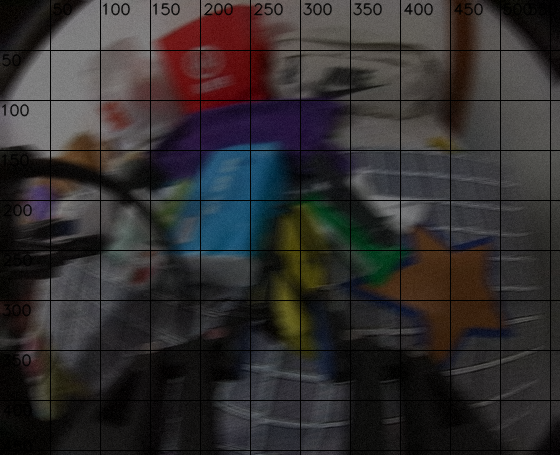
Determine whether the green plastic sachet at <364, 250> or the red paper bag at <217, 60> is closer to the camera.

green plastic sachet

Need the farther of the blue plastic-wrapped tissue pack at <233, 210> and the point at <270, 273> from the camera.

blue plastic-wrapped tissue pack at <233, 210>

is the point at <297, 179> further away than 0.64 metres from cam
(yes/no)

No

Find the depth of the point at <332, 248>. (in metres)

0.218

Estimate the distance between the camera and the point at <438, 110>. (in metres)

0.435

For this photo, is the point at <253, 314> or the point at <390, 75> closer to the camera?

point at <253, 314>

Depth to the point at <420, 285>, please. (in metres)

0.178

